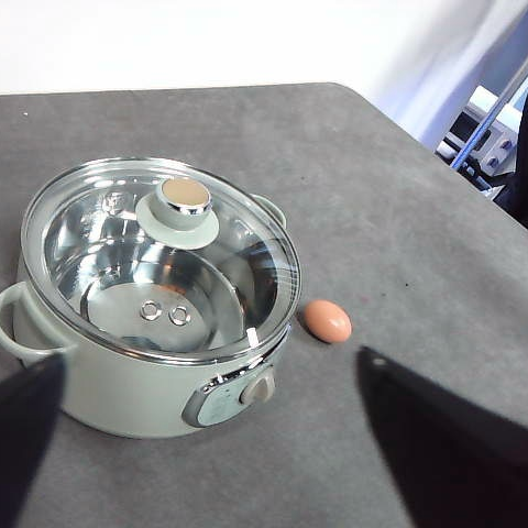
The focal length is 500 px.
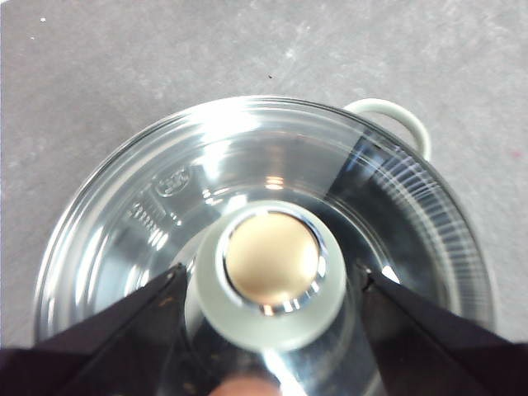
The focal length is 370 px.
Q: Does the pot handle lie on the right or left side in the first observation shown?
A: left
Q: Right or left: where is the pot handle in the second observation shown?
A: right
